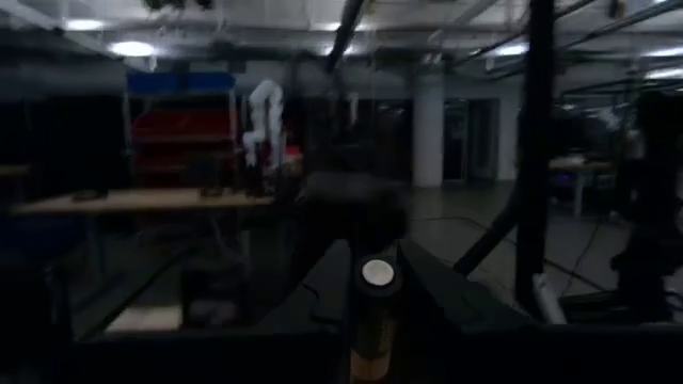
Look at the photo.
- Give the depth of the spot at pixel <649, 75> relative to the camera. Round it.
- 15 feet.
- What's the 3D distance the battery near <374, 309> to the spot at pixel <185, 41>? Round it.
- 16 feet.
- Compute the depth of the spot at pixel <185, 41> in camera coordinates. Round it.
- 14 feet.
